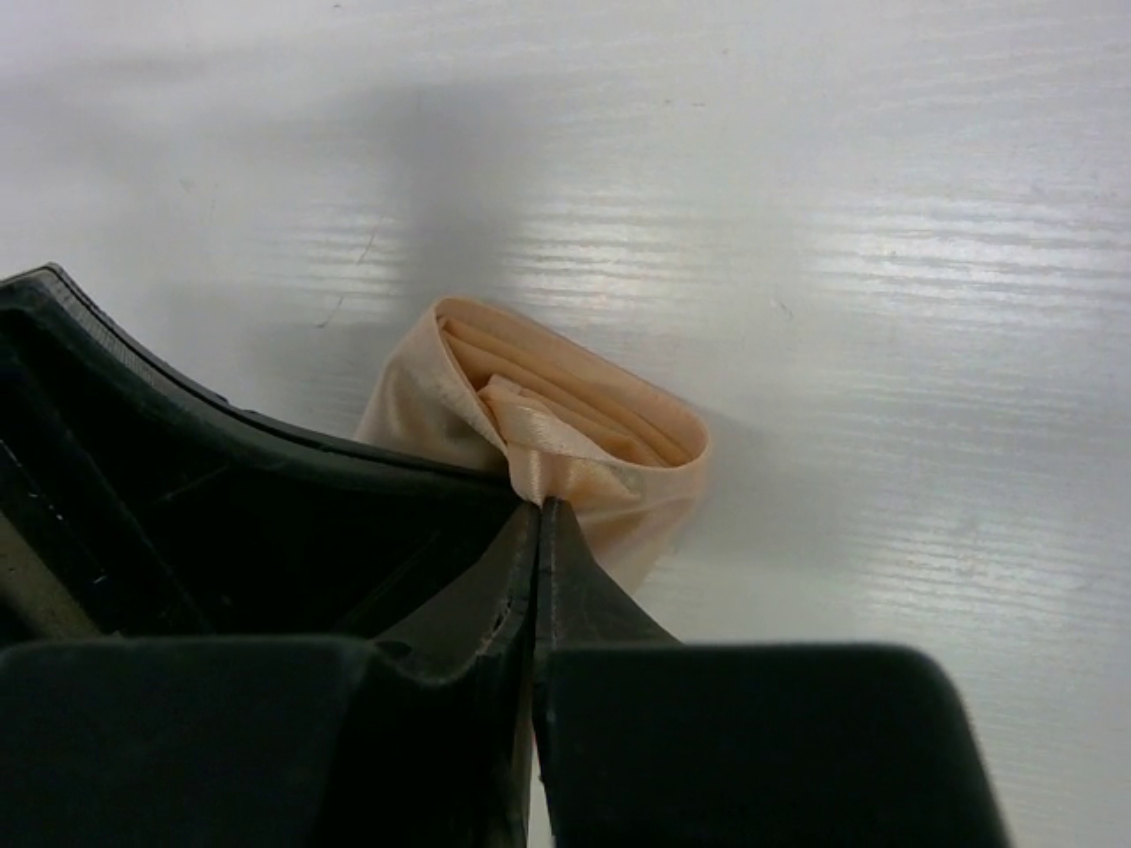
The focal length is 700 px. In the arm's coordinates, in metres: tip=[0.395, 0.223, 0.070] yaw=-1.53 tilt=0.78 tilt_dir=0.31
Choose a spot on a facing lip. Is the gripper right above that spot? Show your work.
Facing lip: at (531, 467)
Going straight down, the gripper lands at: (589, 481)
Offset right in the picture ≈ -0.005 m
Offset up in the picture ≈ 0.010 m
Picture right, in the arm's axes = (cos(yaw), sin(yaw)) = (cos(-1.53), sin(-1.53)) = (0.041, -0.999)
Picture up, in the arm's axes = (-sin(yaw), cos(yaw)) = (0.999, 0.041)
Move = offset right · picture right + offset up · picture up = -0.005 · (0.041, -0.999) + 0.010 · (0.999, 0.041) = (0.010, 0.005) m
Target = tip + move = (0.395, 0.223) + (0.010, 0.005) = (0.405, 0.228) m
Length of the move = √(0.010² + 0.005²) = 0.011 m
Lined up (within 0.02 m)? 0.011 < 0.02, so yes
